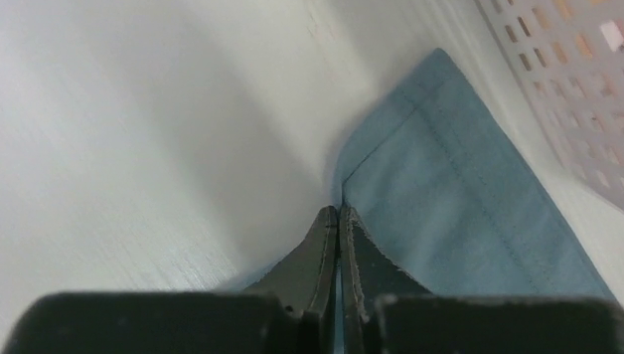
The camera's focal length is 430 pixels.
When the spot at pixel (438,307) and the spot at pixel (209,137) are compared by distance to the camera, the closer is the spot at pixel (438,307).
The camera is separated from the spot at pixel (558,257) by 164 millimetres.
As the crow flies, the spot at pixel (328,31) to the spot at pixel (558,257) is 126 millimetres.
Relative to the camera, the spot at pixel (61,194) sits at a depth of 151 millimetres.
